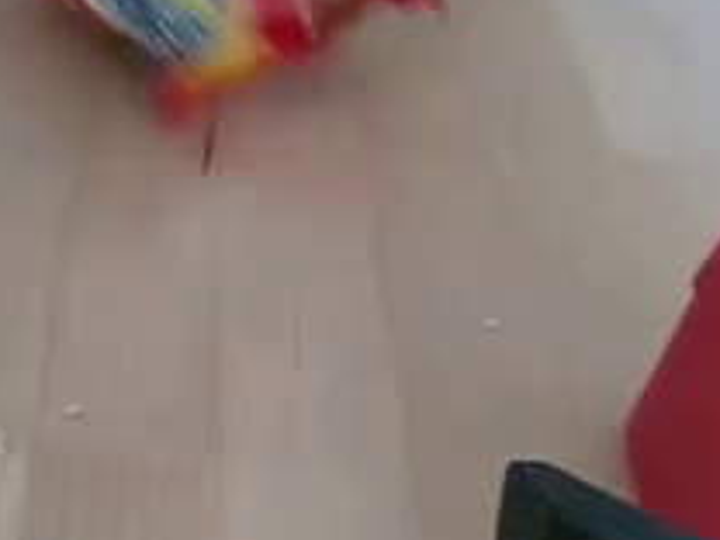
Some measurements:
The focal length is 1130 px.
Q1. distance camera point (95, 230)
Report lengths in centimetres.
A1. It's 30.7 centimetres away.

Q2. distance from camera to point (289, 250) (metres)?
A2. It's roughly 0.327 metres from the lens.

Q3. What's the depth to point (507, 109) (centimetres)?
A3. 42.2 centimetres.

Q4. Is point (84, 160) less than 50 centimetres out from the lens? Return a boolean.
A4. True

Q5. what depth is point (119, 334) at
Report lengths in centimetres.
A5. I'd say 28.2 centimetres.

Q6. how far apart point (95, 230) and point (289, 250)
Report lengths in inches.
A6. Looks like 2.2 inches.

